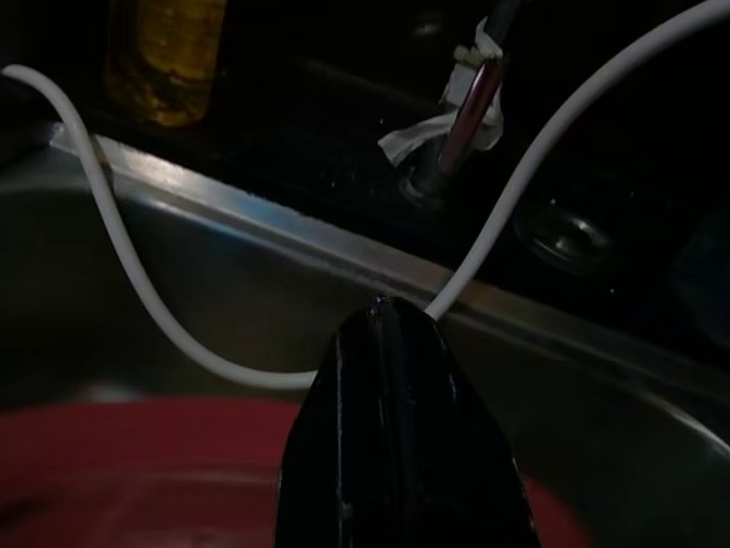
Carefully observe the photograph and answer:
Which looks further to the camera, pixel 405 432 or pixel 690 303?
pixel 690 303

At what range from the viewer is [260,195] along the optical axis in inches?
15.63

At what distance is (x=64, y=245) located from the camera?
38.1 centimetres

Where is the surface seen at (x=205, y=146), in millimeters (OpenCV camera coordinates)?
(-111, -89, 409)

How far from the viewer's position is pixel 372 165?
447 mm

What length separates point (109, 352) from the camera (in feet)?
1.397

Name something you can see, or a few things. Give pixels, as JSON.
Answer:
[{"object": "red plate", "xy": [79, 495]}]

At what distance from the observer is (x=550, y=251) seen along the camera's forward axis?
42.2 cm

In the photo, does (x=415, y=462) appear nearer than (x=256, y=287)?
Yes

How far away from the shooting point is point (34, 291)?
0.389m

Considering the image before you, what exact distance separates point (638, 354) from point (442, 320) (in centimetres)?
12.8

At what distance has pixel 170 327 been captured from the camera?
1.257ft

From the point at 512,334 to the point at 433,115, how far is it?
6.67 inches

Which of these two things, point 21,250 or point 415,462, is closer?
point 415,462

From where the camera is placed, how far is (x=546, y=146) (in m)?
0.335

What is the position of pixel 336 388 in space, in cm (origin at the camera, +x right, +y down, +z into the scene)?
(-0.4, 1.5, 8.3)

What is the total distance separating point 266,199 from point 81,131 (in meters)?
0.127

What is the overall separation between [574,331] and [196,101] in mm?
298
